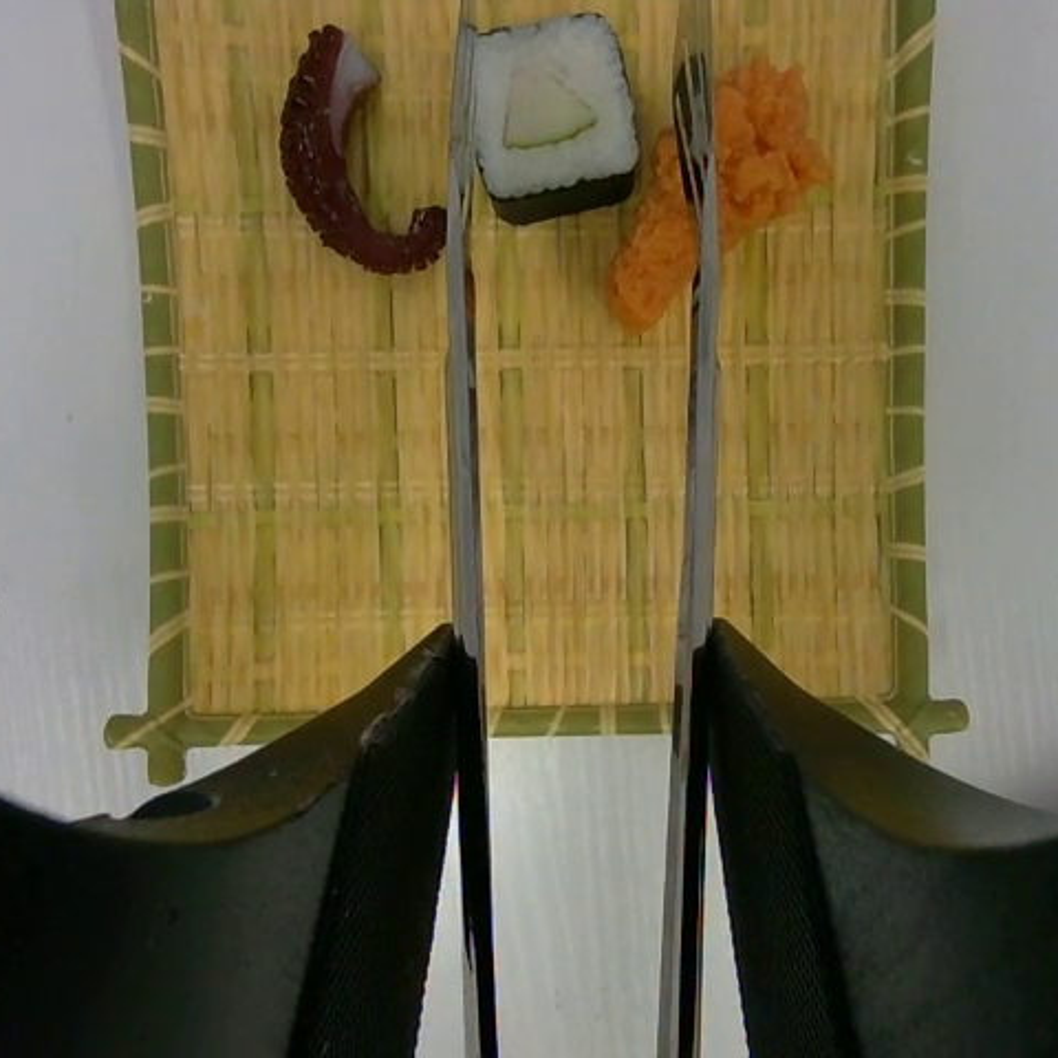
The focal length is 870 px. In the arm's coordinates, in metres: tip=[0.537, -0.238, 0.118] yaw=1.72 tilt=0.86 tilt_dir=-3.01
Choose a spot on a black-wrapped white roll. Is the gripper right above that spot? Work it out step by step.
Black-wrapped white roll: at (556, 115)
Spot straight below the gripper: (572, 592)
Offset right in the picture ≈ -0.004 m
Offset up in the picture ≈ 0.121 m
Picture right, in the arm's axes = (cos(yaw), sin(yaw)) = (cos(1.72), sin(1.72)) = (-0.149, 0.989)
Picture up, in the arm's axes = (-sin(yaw), cos(yaw)) = (-0.989, -0.149)
Move = offset right * picture right + offset up * picture up = -0.004 * (-0.149, 0.989) + 0.121 * (-0.989, -0.149) = (-0.119, -0.022) m
Target = tip + move = (0.537, -0.238) + (-0.119, -0.022) = (0.418, -0.260) m
Distance to move = sqrt((-0.119)^2 + (-0.022)^2) = 0.121 m
Lined up (within 0.02 m)? 0.121 >= 0.02, so no
